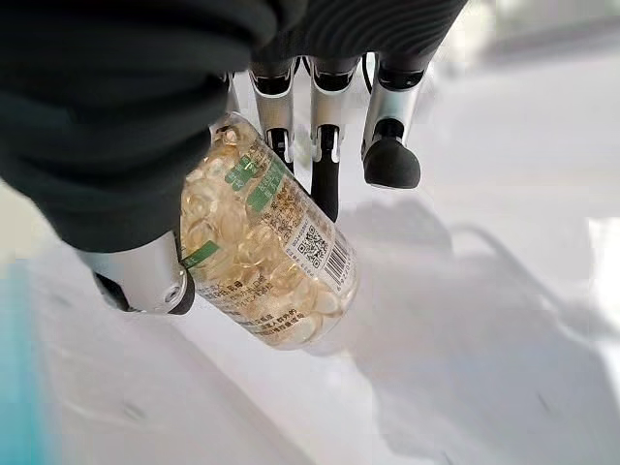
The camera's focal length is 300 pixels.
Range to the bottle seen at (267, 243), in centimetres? 9.5 centimetres.
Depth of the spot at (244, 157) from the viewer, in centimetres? 9.0 centimetres.
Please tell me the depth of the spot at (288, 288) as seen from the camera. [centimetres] 10.1 centimetres.
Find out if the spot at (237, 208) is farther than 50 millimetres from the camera Yes.
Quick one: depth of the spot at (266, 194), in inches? 3.7 inches.
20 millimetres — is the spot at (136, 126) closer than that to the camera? No.
